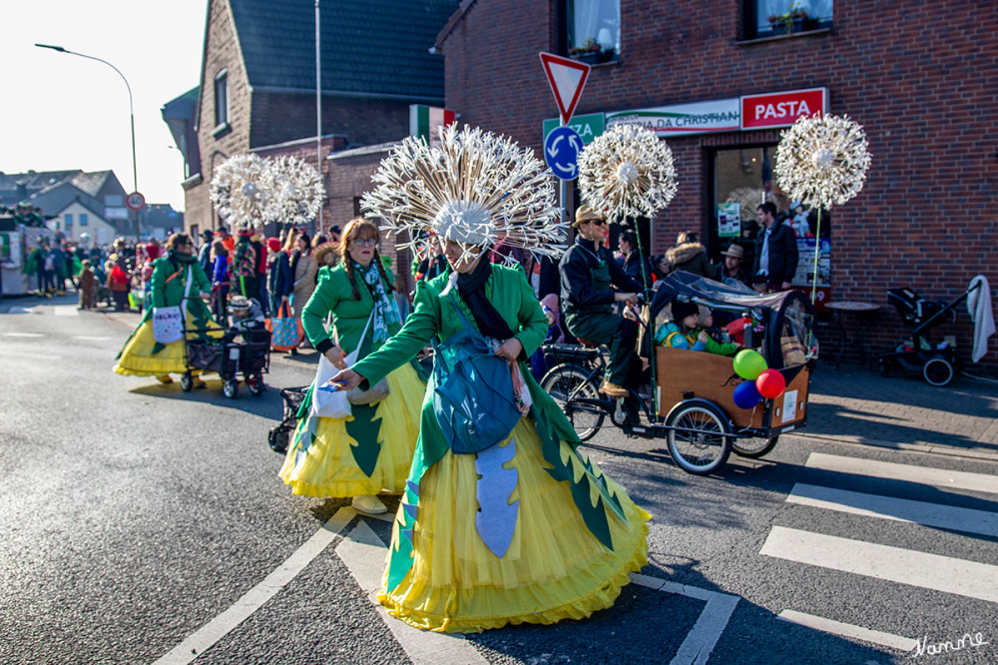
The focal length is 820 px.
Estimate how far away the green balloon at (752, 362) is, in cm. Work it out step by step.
Opposite edges: (737, 352), (759, 374)
Real size ≈ 22.8 cm
Size in pixels = √((759 − 737)² + (374 − 352)²) = 31 px
Distance from the camera = focal length × real size ÷ size in pixels = 820 × 22.8 ÷ 31 = 603.1 cm
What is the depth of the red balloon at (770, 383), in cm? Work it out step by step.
Opposite edges: (755, 382), (786, 382)
Real size ≈ 21.8 cm
Size in pixels = 786 − 755 = 31 px
Distance from the camera = focal length × real size ÷ size in pixels = 820 × 21.8 ÷ 31 = 576.6 cm
